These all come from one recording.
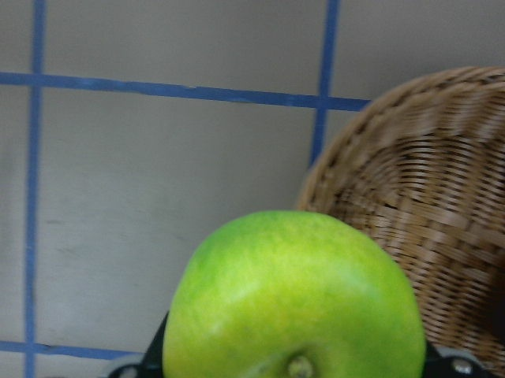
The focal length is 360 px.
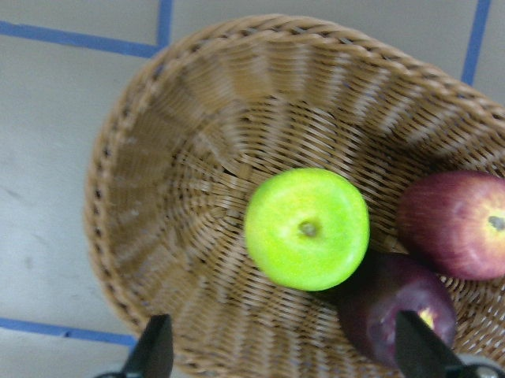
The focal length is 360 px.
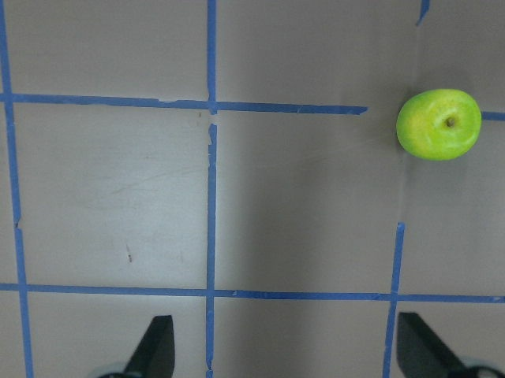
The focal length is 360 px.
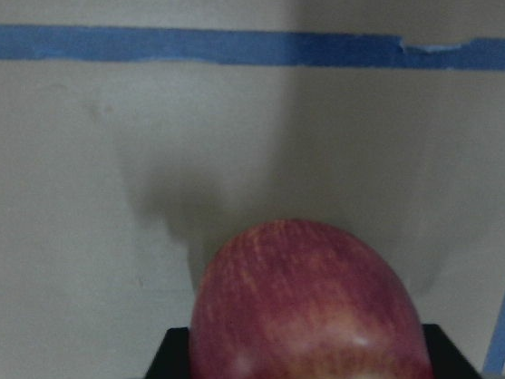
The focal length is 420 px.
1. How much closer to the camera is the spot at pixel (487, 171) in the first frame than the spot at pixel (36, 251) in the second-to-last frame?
162 millimetres.
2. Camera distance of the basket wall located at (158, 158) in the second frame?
Roughly 260 millimetres.
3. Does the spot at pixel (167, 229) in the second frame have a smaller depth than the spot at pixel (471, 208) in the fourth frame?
Nope.
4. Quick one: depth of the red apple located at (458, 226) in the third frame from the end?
Roughly 220 millimetres.
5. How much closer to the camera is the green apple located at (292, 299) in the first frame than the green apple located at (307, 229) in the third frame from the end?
122 millimetres.
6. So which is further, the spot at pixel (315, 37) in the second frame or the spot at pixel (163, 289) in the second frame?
The spot at pixel (163, 289) in the second frame.
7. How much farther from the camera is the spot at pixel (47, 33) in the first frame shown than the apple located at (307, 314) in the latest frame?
175 millimetres.
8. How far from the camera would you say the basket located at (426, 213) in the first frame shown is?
Roughly 300 millimetres.
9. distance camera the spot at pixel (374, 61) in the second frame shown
Roughly 222 millimetres.
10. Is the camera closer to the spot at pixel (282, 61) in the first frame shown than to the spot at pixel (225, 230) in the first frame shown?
Nope.
